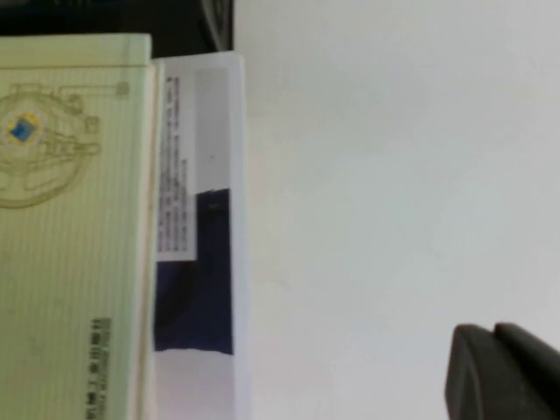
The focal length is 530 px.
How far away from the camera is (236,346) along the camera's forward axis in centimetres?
26.1

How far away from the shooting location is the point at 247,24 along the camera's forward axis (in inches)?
14.33

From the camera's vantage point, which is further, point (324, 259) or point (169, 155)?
point (324, 259)

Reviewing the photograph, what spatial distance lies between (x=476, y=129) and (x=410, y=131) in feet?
0.130

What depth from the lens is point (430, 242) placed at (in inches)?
12.35

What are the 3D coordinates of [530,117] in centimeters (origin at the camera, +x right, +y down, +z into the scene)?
(15.5, -6.4, 33.0)

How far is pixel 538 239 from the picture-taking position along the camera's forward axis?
1.016 ft

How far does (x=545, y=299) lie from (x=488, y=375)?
23.7 centimetres

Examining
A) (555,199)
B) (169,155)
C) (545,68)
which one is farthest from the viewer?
(545,68)

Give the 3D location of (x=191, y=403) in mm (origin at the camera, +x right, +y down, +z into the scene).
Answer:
(-42, 87, 255)

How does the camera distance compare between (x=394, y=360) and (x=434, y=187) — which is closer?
(x=394, y=360)

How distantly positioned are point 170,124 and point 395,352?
0.589 feet

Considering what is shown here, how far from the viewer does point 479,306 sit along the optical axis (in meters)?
0.302

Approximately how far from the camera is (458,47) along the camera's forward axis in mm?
347

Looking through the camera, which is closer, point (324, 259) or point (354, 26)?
point (324, 259)

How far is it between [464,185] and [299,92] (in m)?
0.119

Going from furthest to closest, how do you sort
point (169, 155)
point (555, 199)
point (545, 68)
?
point (545, 68) > point (555, 199) > point (169, 155)

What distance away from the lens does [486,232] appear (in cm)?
31.3

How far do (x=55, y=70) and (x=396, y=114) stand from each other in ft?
0.659

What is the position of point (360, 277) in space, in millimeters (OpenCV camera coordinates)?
(48, 33, 312)

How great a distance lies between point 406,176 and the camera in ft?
1.069

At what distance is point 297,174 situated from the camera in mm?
331

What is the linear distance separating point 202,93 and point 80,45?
77 millimetres
